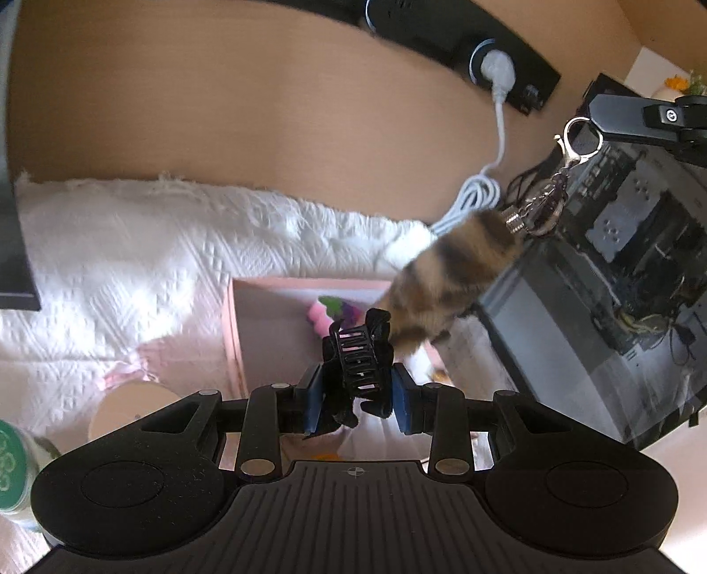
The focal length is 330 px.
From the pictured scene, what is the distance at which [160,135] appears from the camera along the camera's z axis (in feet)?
0.85

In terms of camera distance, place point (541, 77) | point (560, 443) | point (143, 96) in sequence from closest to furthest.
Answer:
point (560, 443)
point (143, 96)
point (541, 77)

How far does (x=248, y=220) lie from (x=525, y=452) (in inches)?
13.74

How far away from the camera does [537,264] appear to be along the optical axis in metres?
0.41

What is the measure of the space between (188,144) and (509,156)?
1.445 ft

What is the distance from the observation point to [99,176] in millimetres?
254

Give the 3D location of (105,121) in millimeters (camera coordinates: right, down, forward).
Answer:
(-241, -165, 218)

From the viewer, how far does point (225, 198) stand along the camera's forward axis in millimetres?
332

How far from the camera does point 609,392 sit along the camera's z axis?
0.31 metres

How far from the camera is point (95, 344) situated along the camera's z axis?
0.24 m

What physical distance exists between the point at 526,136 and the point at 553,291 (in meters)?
0.24

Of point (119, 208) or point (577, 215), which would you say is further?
point (577, 215)

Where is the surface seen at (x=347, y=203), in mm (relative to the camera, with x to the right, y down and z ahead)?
(-11, -115, 421)

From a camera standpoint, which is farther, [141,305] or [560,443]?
[141,305]

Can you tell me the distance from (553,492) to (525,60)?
44.4 centimetres

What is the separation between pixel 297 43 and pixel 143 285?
273 millimetres

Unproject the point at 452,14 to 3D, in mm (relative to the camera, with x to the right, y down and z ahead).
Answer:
(99, -283, 238)

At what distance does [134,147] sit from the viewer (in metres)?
0.26

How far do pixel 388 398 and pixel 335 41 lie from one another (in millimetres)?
311

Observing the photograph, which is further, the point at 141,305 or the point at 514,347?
the point at 514,347

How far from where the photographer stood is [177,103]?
244mm

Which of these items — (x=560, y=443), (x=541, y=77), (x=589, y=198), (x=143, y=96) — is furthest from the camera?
(x=589, y=198)

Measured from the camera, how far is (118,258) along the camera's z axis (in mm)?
256
